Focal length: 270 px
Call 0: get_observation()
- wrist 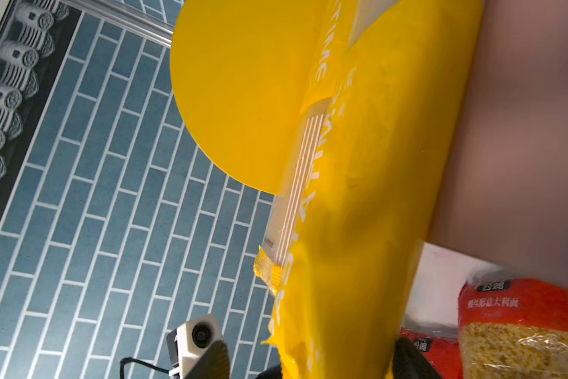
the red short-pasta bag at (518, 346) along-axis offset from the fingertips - 17.4 cm.
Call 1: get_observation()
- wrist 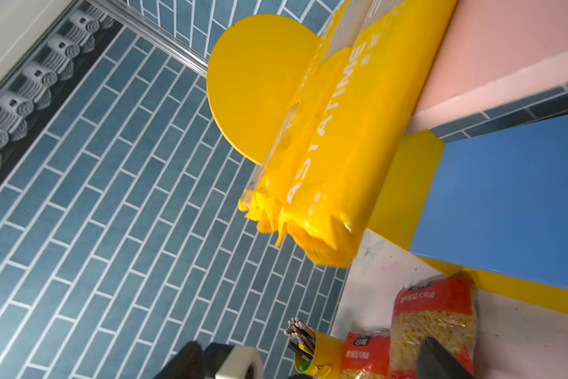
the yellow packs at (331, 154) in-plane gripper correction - 1.6 cm right, 4.0 cm up.
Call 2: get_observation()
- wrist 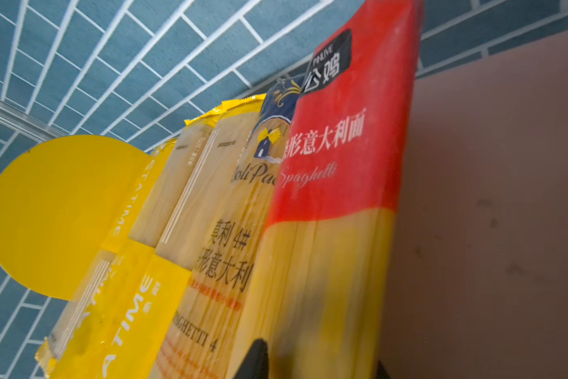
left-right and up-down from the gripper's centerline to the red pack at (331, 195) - 1.0 cm right, 4.5 cm up.
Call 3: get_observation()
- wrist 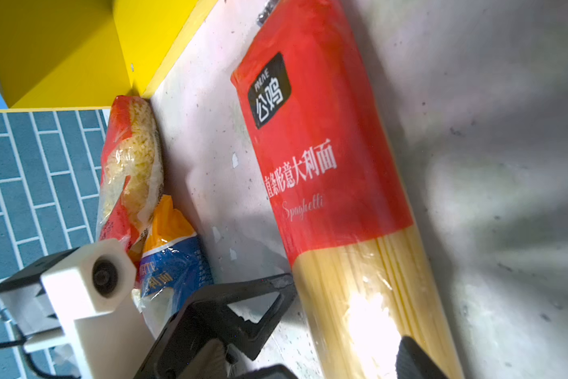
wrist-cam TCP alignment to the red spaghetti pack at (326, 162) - 1.1 cm right, 4.6 cm up.
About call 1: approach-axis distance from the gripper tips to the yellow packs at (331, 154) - 7.7 cm.
